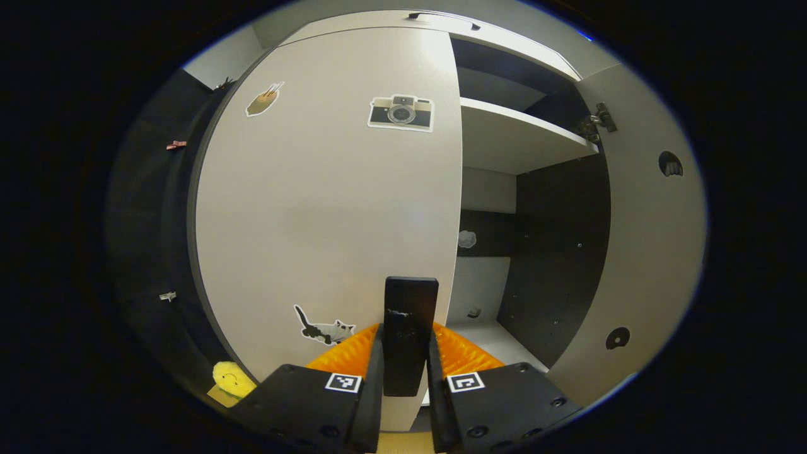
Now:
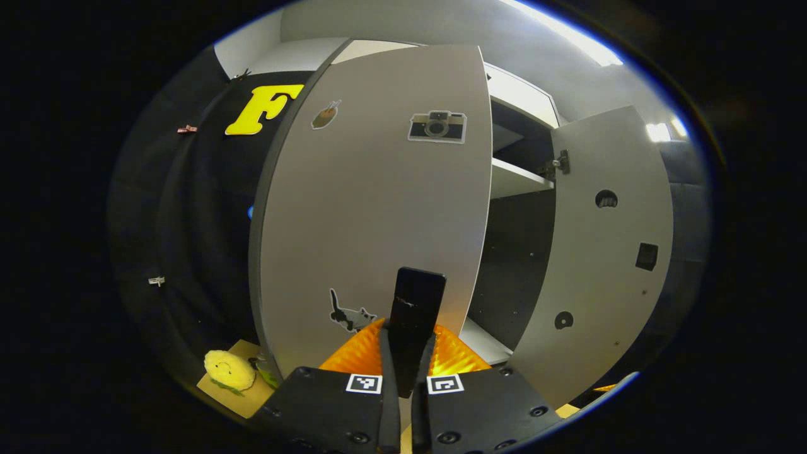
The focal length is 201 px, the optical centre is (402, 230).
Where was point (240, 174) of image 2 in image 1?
hidden
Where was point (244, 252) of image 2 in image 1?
hidden
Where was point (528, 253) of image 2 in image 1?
[575, 242]
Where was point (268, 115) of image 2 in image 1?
hidden
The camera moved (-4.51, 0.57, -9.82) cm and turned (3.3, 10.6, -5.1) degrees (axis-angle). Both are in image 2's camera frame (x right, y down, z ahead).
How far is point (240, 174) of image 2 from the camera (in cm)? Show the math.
Match in image 1: hidden, so can't triangulate
Depth by eye ≈ 49.8 cm
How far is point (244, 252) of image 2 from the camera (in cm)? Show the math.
Match in image 1: hidden, so can't triangulate
Depth by eye ≈ 52.2 cm
